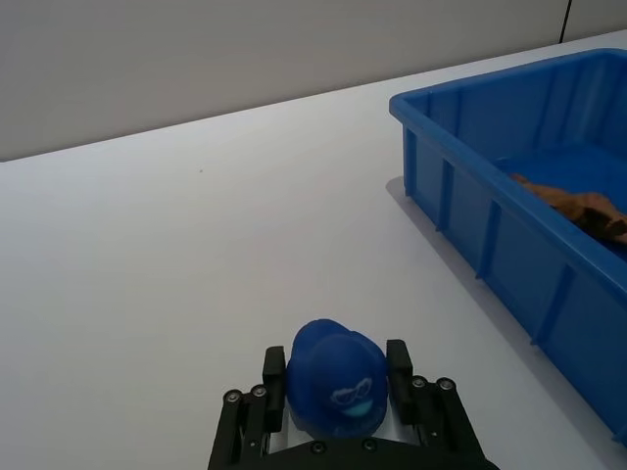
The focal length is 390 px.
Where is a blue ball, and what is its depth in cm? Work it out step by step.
Pixel: (335, 378)
Edge pixels: (287, 378), (387, 378)
Span in the image = 387 - 287 = 100 px
Real span ≈ 4.0 cm
Depth = focal length * real span / span in the image = 390 * 4.0 / 100 = 15.6 cm
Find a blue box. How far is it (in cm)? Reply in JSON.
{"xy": [460, 93], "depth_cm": 25.5}
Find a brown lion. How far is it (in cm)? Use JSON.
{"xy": [578, 206], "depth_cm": 20.8}
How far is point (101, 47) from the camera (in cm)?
39.0
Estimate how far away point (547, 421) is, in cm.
15.8
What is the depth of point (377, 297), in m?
0.219
